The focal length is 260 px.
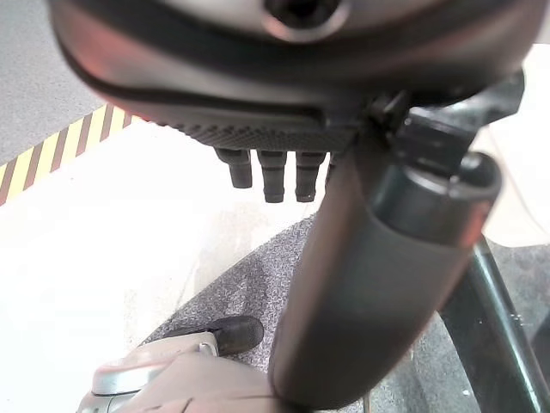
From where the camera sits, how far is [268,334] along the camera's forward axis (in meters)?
0.566

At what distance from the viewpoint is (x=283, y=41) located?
51 millimetres

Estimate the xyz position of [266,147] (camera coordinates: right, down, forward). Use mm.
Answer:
(-7, -23, 87)

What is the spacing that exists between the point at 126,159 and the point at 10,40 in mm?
504

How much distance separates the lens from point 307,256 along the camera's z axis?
0.297 feet

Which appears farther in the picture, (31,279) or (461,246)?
(31,279)

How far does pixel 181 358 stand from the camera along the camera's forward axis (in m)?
0.187

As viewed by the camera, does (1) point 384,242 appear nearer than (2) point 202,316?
Yes

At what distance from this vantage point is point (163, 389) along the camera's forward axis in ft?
0.455

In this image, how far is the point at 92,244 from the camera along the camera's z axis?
1.890 feet

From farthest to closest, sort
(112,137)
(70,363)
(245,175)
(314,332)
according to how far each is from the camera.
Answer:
(112,137)
(70,363)
(245,175)
(314,332)

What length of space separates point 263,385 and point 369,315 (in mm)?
84

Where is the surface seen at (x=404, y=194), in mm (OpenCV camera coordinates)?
(28, -5, 63)

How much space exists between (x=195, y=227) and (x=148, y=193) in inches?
5.62

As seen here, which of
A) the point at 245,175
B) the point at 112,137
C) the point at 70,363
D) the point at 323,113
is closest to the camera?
the point at 323,113

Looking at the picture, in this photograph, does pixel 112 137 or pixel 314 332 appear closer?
pixel 314 332

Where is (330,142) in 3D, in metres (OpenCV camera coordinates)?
(0.013, -0.022, 0.077)

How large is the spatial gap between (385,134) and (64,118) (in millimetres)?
860

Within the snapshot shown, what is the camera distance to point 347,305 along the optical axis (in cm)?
7.8

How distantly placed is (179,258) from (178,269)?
0.99 inches

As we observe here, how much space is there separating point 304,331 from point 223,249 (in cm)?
55.9

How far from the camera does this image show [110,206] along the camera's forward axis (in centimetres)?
60.8

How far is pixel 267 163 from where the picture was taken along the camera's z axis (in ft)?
0.513
